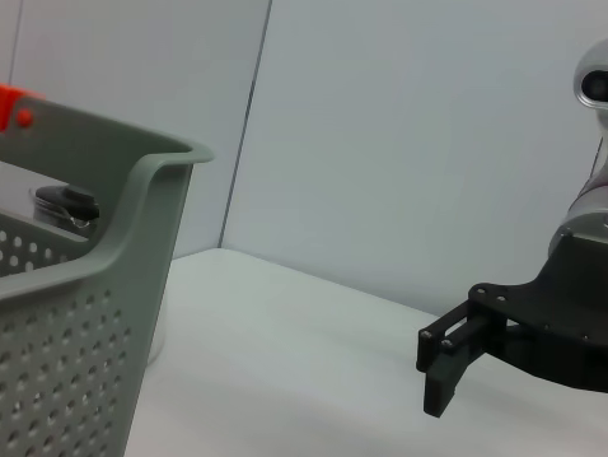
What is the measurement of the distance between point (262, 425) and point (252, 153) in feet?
1.498

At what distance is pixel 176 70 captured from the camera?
74.7 centimetres

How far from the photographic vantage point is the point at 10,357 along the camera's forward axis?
24.5 cm

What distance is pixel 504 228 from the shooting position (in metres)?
0.842

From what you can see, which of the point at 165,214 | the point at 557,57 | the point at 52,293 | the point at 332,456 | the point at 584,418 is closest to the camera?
the point at 52,293

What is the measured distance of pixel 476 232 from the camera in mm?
851

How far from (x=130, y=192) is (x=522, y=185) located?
628mm

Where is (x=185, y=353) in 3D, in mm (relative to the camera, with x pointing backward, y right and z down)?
(-606, -92, 97)

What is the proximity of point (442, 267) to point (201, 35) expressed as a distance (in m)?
0.363

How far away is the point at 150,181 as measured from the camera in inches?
10.88

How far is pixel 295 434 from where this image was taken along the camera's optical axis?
517 mm

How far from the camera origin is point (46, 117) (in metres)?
0.385

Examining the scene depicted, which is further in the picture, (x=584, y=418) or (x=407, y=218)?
(x=407, y=218)

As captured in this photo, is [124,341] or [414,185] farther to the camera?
[414,185]

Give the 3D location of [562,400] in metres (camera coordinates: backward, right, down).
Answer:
(-0.697, 0.229, 0.152)

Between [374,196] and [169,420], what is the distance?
446mm

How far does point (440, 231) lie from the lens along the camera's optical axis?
0.863m

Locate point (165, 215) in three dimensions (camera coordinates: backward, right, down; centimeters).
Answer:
(-31.0, -5.5, -0.5)

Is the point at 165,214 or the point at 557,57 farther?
the point at 557,57

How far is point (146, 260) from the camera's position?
307 mm

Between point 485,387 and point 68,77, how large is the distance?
43.5 cm

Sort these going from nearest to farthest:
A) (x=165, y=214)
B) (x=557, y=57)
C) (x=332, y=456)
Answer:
(x=165, y=214) < (x=332, y=456) < (x=557, y=57)

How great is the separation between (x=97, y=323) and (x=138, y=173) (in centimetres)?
5.8
